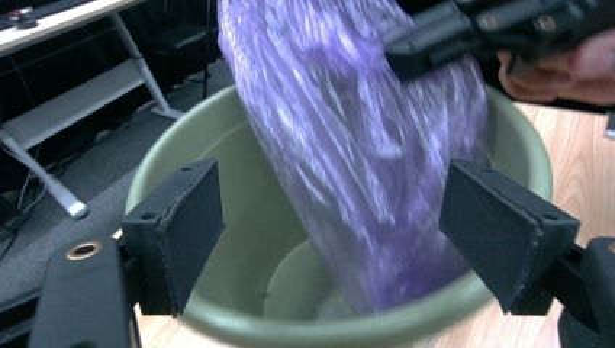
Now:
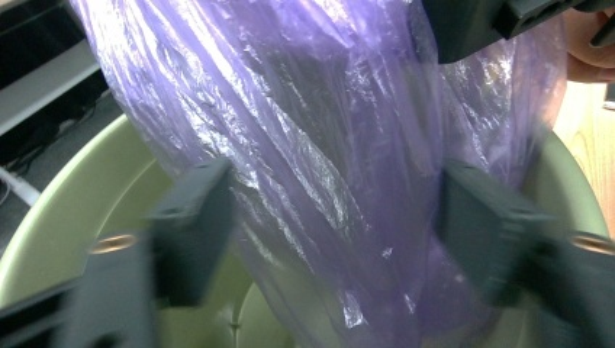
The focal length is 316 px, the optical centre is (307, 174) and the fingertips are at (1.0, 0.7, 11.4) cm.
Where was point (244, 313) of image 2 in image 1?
[272, 285]
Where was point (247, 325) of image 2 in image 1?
[274, 294]
